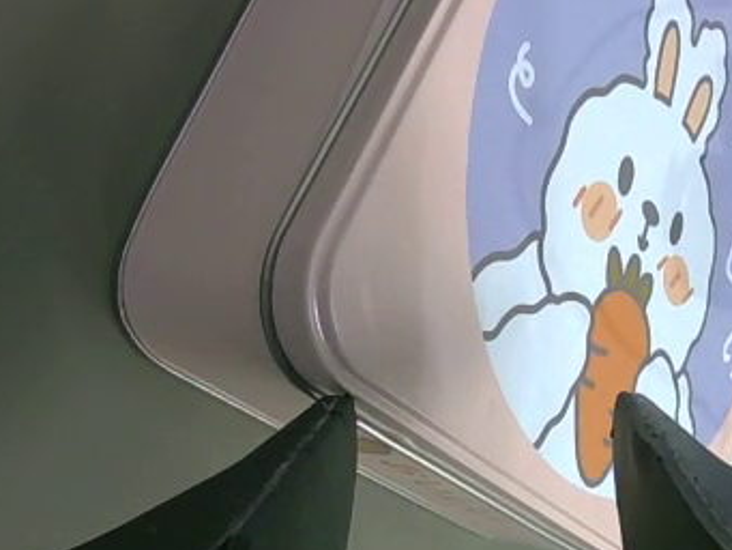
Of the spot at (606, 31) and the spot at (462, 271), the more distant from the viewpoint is the spot at (606, 31).
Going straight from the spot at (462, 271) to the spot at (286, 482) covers 66 mm.
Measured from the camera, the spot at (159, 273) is 167 mm away.
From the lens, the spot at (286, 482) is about 103 mm away.
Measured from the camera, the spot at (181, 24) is 183 mm away.
